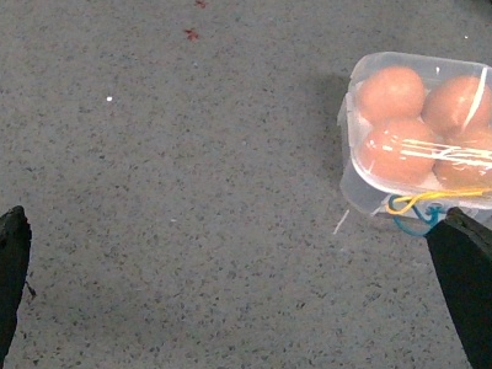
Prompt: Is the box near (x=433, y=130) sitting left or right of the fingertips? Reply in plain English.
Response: From what I can see, right.

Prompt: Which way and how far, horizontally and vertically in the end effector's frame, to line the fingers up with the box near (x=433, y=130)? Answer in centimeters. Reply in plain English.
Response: It's 14.0 centimeters right and 8.1 centimeters down in the gripper's frame.

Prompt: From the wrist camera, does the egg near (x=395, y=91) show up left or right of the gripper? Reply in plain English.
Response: Right!

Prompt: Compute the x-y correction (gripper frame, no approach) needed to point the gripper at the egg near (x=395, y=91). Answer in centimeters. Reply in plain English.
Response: It's 12.4 centimeters right and 6.8 centimeters down.

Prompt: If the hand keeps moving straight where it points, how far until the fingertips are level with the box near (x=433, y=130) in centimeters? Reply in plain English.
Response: The box near (x=433, y=130): 17.3 centimeters.

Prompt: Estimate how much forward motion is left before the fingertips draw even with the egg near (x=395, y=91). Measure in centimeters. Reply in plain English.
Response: Approx. 20.0 centimeters.

